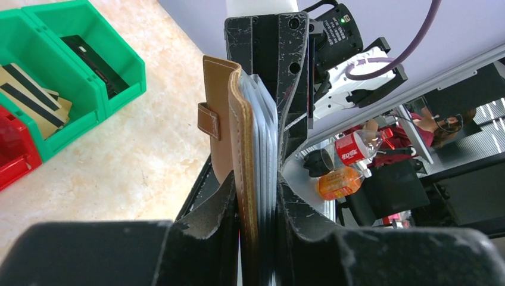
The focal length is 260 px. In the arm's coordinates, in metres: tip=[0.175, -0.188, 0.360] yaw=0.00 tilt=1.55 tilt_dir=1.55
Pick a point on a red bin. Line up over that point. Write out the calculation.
Red bin: at (19, 158)
Going straight down, the gripper lands at: (70, 272)
Offset right in the picture ~ -0.115 m
Offset up in the picture ~ 0.106 m
Picture right, in the arm's axes = (cos(yaw), sin(yaw)) = (cos(0.00), sin(0.00)) = (1.000, 0.000)
Picture up, in the arm's axes = (-sin(yaw), cos(yaw)) = (0.000, 1.000)
Move = offset right * picture right + offset up * picture up = -0.115 * (1.000, 0.000) + 0.106 * (0.000, 1.000) = (-0.115, 0.106) m
Goal = tip + move = (0.175, -0.188) + (-0.115, 0.106) = (0.060, -0.082) m
Length of the move = sqrt((-0.115)**2 + 0.106**2) = 0.156 m
Lined up already (within 0.02 m)? 0.156 >= 0.02, so no
